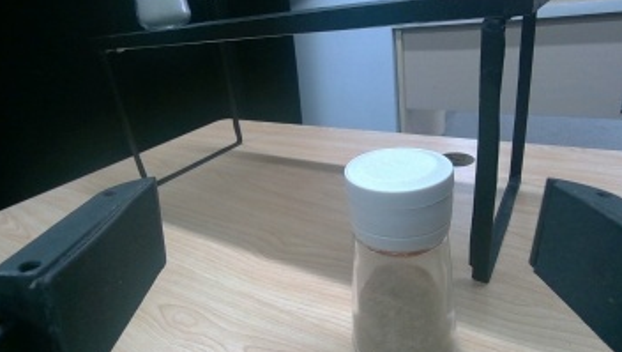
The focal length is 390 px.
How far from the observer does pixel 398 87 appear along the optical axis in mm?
1936

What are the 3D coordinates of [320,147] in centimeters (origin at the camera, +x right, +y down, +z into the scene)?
(2.1, -6.0, 81.1)

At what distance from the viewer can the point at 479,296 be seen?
1.188 ft

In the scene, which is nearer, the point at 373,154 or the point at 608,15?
the point at 373,154

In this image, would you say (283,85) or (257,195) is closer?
(257,195)

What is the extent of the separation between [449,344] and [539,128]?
2.13 metres

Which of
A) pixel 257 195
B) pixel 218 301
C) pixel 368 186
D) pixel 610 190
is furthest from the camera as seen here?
pixel 257 195

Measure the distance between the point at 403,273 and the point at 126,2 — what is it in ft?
4.94

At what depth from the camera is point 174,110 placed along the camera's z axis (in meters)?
1.53

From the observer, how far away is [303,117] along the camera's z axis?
240.6cm

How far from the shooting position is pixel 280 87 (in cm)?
205.2

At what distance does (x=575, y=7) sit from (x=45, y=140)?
1.90 metres

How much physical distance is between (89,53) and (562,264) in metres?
1.51

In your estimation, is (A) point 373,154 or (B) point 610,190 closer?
(A) point 373,154

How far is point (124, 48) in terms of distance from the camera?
0.55 meters

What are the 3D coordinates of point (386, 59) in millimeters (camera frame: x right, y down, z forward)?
(382, -594, 1935)

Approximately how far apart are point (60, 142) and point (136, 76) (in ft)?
1.13

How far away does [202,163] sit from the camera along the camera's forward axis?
79.9cm

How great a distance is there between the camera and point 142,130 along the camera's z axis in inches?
56.41

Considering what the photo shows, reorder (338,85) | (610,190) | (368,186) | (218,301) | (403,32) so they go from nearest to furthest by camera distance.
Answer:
1. (368,186)
2. (218,301)
3. (610,190)
4. (403,32)
5. (338,85)

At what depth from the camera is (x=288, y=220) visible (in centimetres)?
54.5

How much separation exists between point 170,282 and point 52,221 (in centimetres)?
32.1

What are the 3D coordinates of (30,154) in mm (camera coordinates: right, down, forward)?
(-865, -66, 1179)
